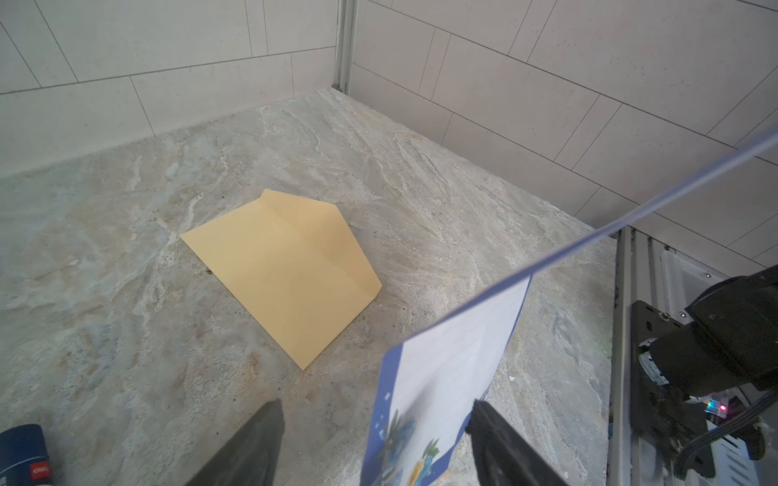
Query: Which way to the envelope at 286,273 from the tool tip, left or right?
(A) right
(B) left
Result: B
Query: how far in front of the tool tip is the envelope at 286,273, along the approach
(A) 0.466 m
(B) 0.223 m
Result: B
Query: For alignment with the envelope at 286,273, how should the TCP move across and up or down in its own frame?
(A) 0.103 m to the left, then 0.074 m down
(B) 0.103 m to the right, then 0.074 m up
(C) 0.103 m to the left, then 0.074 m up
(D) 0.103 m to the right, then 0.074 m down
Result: A
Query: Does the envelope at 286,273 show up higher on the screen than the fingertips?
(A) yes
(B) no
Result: A
